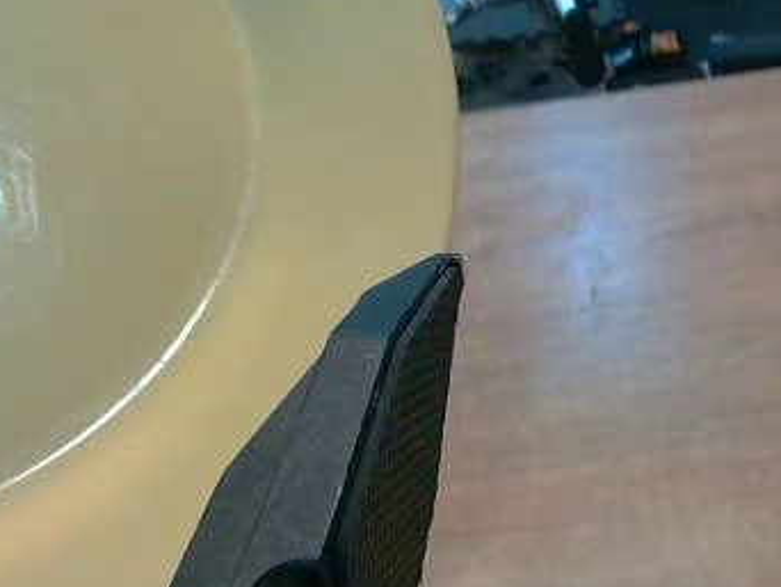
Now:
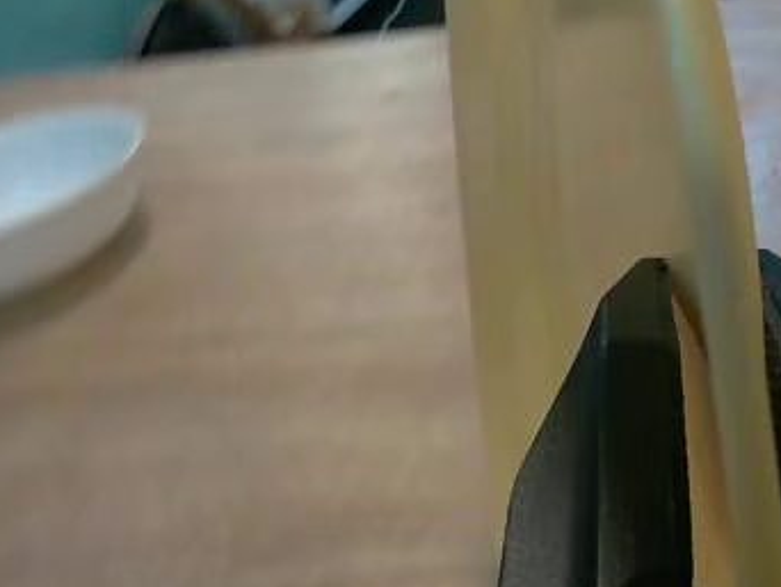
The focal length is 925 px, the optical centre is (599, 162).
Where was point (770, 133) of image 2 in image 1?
[594, 247]
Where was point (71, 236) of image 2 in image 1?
out of view
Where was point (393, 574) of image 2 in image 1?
out of view
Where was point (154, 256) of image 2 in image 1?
out of view
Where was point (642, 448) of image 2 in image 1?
on the gripper
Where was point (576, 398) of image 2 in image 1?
on the gripper
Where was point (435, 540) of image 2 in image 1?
out of view
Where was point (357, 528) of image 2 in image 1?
out of view
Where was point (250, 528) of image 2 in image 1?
out of view
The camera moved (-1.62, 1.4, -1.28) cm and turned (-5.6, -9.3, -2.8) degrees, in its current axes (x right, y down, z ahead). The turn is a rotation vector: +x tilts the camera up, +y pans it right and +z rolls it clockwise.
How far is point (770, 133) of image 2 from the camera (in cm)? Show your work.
In image 1: (594, 247)
Lens distortion: small
Corrected for the turn = (594, 247) rotated by (5.6, 9.3, 2.8) degrees = (743, 160)
Parallax in x = 743 - 770 = -27 px
Pixels from centre = 743 - 599 = 144 px
Depth = (focal length * move right - pixels from centre * move ahead) / parallax = (925 * (-1.62) - 144 * (-1.28)) / (-27) = (-1498.5 - (-184.32)) / (-27) = -1314.18 / (-27) = 48.7 cm
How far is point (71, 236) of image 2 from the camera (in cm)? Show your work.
In image 1: out of view, so can't triangulate
Depth ~ 42.6 cm
